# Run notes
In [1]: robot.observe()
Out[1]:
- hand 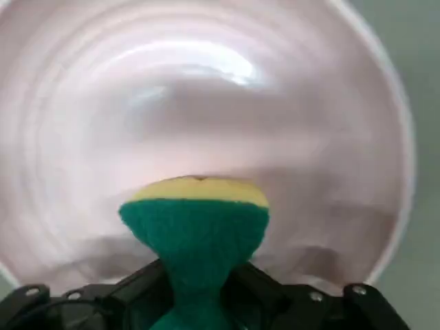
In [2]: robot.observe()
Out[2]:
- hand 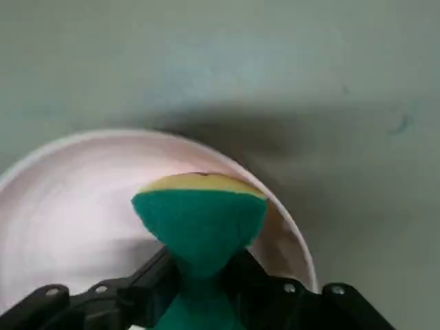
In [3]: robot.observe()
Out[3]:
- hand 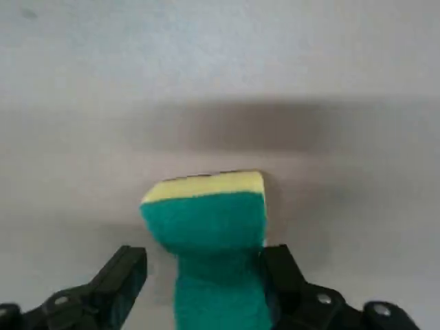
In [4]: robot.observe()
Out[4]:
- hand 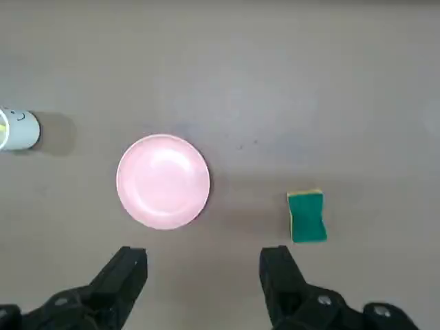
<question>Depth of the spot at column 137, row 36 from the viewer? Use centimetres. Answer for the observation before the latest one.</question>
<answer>around 14.9 centimeters</answer>
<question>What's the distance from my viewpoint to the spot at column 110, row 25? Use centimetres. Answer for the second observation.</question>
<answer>around 13.9 centimeters</answer>
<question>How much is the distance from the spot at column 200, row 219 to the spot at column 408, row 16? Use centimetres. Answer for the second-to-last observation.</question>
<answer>around 14.5 centimeters</answer>
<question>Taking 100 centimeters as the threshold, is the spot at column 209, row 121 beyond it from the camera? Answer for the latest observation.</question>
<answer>no</answer>
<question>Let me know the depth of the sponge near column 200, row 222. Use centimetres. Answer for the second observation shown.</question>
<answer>around 12.5 centimeters</answer>
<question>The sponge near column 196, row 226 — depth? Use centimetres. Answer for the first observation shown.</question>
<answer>around 11.9 centimeters</answer>
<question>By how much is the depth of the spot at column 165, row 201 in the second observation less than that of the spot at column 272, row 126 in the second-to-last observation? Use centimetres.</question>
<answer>2.9 centimeters</answer>
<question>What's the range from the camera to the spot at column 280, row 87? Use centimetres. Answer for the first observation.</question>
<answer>around 11.6 centimeters</answer>
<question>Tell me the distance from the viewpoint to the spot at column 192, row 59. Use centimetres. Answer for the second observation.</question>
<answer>around 14.0 centimeters</answer>
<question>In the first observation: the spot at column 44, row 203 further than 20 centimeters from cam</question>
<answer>no</answer>
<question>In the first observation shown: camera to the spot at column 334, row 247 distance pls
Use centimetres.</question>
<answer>around 13.1 centimeters</answer>
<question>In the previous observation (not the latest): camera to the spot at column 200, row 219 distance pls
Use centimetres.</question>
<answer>around 13.3 centimeters</answer>
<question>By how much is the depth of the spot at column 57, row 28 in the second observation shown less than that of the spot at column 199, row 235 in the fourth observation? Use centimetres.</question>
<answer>44.1 centimeters</answer>
